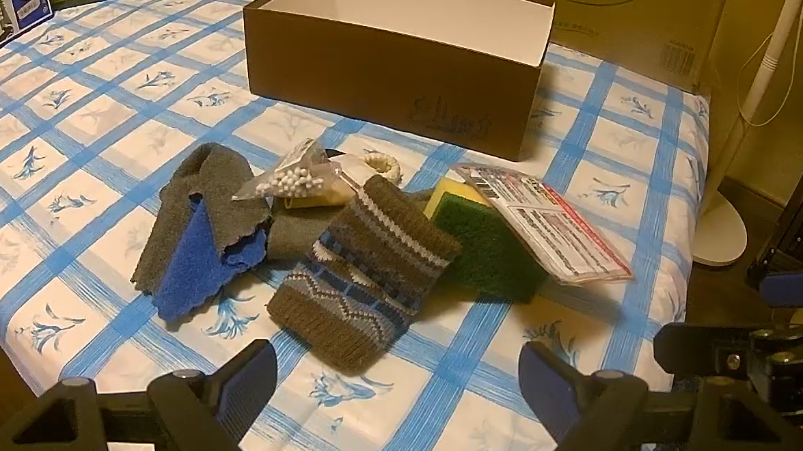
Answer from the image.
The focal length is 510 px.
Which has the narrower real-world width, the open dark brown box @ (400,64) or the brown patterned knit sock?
the brown patterned knit sock
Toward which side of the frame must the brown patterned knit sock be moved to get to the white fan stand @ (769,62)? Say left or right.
right
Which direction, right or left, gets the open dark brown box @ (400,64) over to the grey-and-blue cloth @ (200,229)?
left
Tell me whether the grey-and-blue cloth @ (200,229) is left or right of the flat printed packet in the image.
left
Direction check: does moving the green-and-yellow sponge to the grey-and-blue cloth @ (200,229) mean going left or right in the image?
left
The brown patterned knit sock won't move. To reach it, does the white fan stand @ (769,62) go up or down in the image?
down
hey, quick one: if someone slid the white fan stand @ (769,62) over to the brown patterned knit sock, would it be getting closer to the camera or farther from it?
closer
